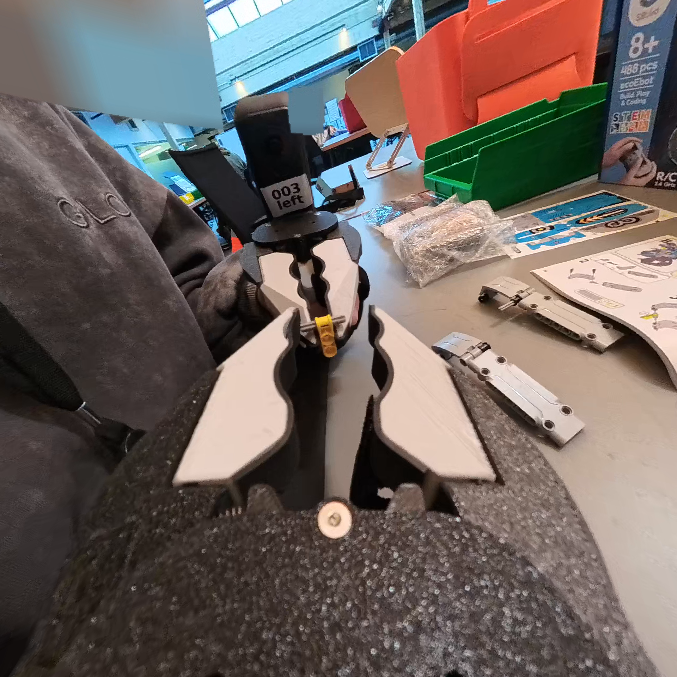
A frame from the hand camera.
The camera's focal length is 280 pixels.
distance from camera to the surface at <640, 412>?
17.6 centimetres
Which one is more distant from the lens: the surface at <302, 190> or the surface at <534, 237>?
the surface at <534, 237>
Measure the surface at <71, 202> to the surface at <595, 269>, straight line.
46.3 centimetres
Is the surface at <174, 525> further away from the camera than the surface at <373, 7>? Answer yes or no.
no
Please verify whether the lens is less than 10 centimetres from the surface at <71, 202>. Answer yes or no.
no
